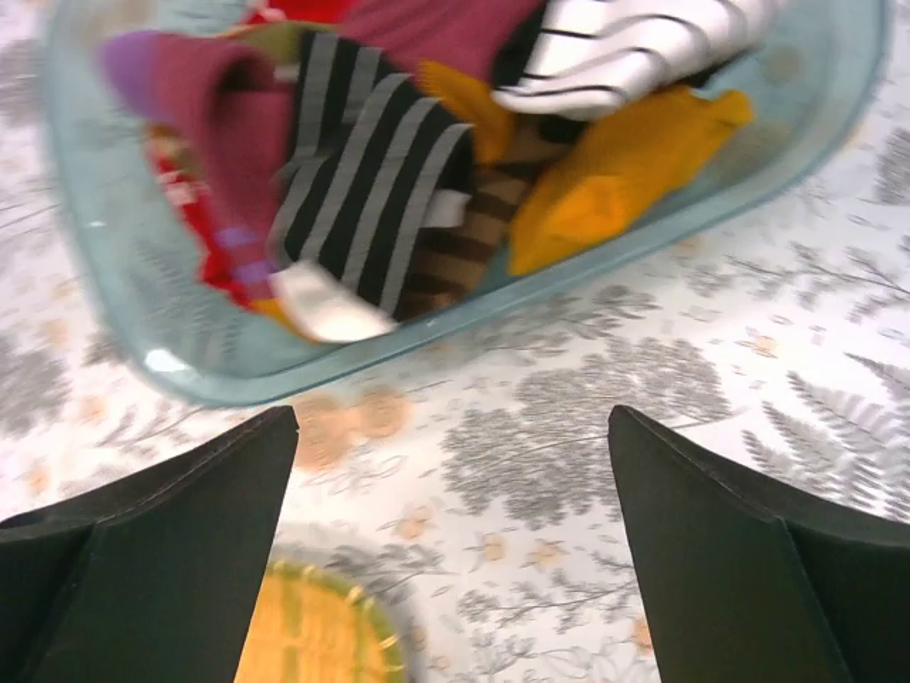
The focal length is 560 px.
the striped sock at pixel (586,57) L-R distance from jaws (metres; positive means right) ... 0.05
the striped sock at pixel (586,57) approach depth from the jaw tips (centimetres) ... 13
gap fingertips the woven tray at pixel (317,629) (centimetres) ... 23
